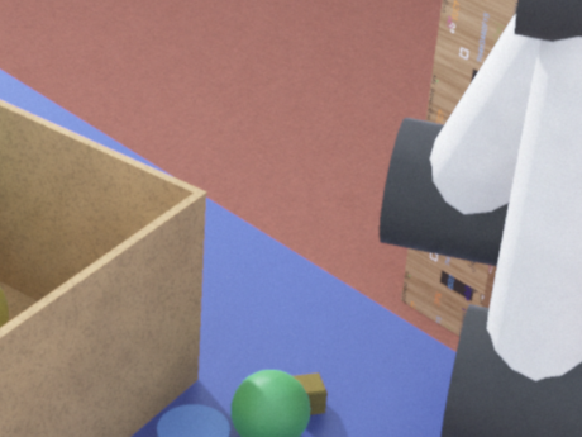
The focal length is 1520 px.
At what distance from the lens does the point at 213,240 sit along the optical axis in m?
1.303

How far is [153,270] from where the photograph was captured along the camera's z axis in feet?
3.398

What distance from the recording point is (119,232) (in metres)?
1.119

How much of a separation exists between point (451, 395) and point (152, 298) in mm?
225

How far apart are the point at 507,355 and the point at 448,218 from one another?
0.128 m

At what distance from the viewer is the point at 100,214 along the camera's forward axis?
1.122 metres

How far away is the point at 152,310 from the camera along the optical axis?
3.461 feet

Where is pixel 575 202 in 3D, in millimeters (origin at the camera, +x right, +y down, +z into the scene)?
(167, -10, 887)

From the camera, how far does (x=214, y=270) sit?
1267 mm

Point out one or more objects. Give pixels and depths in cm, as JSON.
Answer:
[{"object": "ball", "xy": [270, 409], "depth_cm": 105.9}]

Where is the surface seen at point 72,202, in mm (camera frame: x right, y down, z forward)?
(-161, -12, 1134)

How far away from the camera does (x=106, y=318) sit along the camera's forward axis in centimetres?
100.8

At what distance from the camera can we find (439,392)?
3.801ft

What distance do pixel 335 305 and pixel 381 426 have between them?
145 mm
